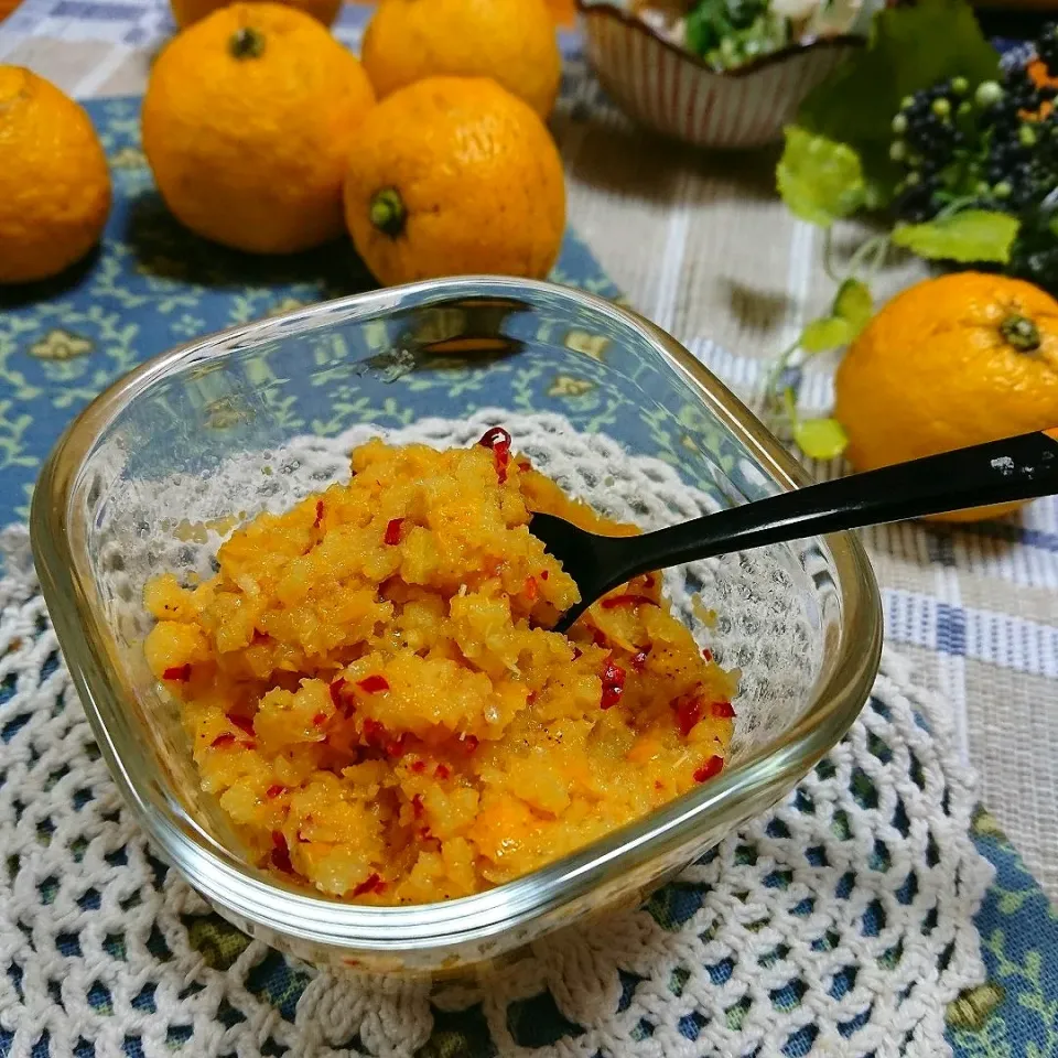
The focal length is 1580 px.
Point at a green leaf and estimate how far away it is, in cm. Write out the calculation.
Position in the image: (961, 237)
Edge pixels: (893, 239), (1016, 235)
Apparent size = √((1016 − 893)² + (239 − 235)²) = 123 px
Actual size ≈ 3.4 cm
Distance from the camera = focal length × actual size / apparent size = 1580 × 3.4 / 123 = 43.7 cm
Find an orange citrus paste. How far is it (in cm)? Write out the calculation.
Position in the image: (428, 683)
Edge pixels: (146, 644), (732, 723)
Apparent size = √((732 − 146)² + (723 − 644)²) = 591 px
Actual size ≈ 10.6 cm
Distance from the camera = focal length × actual size / apparent size = 1580 × 10.6 / 591 = 28.3 cm
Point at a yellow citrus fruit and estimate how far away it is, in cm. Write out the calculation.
Position in the image: (455, 183)
Edge pixels: (349, 174), (563, 194)
Apparent size = √((563 − 349)² + (194 − 174)²) = 215 px
Actual size ≈ 5.4 cm
Distance from the camera = focal length × actual size / apparent size = 1580 × 5.4 / 215 = 39.7 cm
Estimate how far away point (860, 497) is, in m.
0.28
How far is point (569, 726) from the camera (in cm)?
28.2
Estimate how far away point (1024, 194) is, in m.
0.43
